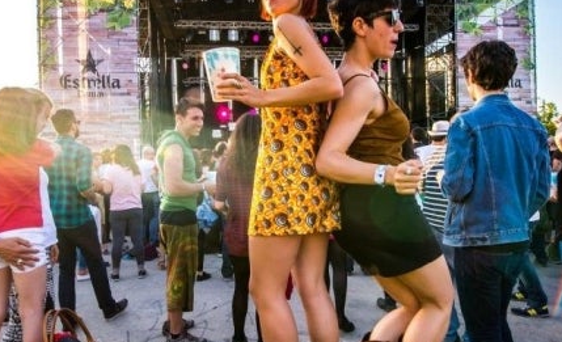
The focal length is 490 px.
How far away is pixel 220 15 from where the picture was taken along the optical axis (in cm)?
1896

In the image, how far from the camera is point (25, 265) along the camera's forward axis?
7.98ft

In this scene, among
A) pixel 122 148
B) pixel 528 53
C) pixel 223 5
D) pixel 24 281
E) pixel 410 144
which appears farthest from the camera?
pixel 223 5

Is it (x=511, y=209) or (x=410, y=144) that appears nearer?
(x=511, y=209)

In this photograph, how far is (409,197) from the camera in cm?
206

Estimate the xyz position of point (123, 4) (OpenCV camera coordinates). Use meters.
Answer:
(-4.46, -4.70, 13.76)

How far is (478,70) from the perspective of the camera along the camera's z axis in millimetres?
2754

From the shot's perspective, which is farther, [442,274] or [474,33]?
[474,33]

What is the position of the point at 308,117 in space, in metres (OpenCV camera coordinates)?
(0.11, -0.22, 2.03)

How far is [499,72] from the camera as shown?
272 cm

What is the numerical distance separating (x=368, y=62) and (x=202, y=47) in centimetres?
1909

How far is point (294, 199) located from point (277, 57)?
603 mm

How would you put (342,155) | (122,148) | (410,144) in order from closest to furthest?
(342,155), (410,144), (122,148)

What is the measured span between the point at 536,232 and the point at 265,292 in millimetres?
6469

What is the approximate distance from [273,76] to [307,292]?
92 cm

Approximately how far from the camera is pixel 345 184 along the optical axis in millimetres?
2072

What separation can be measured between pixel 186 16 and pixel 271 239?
18846mm

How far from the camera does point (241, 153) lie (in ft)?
11.8

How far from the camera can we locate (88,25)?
44.5 feet

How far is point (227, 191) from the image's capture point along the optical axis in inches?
146

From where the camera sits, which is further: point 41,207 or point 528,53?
point 528,53

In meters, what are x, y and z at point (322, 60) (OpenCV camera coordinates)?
(0.16, -0.42, 1.90)

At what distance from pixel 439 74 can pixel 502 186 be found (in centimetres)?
1624
